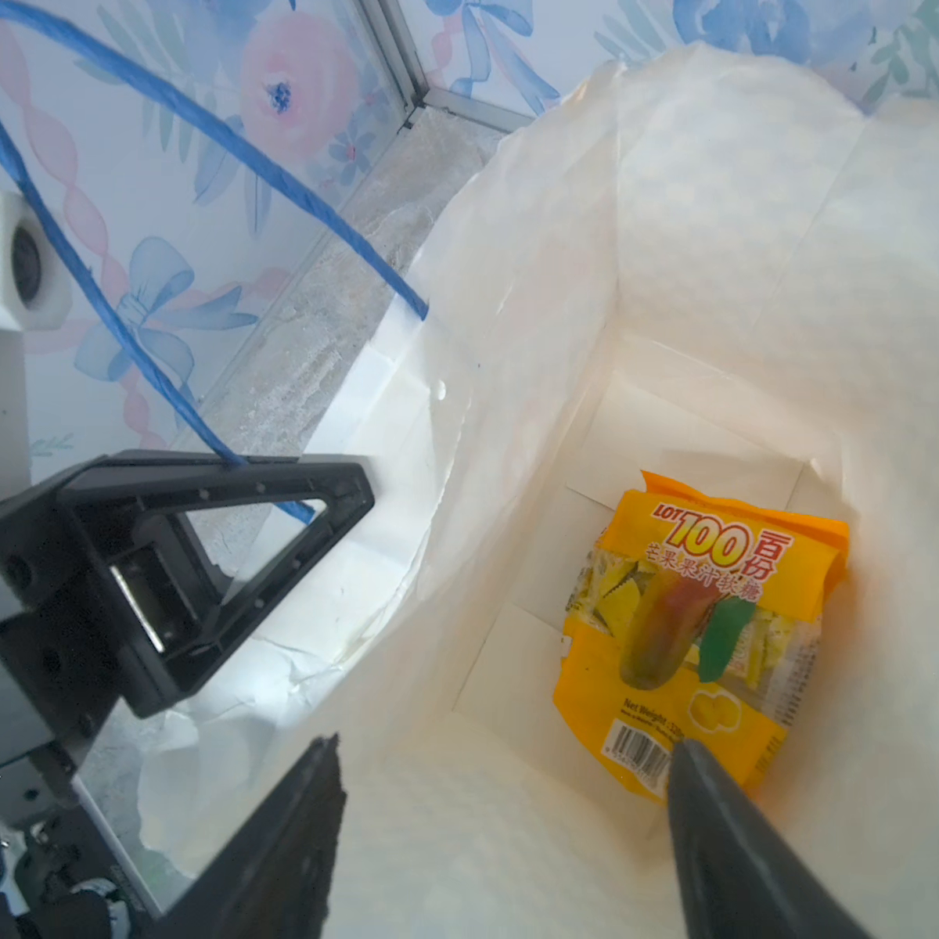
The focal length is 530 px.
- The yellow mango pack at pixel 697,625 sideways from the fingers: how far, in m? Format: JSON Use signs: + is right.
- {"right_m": 0.120}
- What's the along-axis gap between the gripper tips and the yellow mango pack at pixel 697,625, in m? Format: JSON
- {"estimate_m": 0.172}
